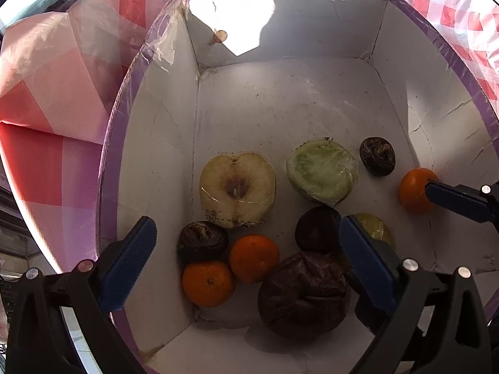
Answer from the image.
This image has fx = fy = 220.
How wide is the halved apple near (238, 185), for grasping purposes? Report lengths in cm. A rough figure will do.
6 cm
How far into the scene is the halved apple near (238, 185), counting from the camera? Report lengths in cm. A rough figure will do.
18 cm
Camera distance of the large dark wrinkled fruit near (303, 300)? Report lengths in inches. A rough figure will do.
4 in
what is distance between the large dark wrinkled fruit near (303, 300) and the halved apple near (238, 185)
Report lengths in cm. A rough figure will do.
10 cm
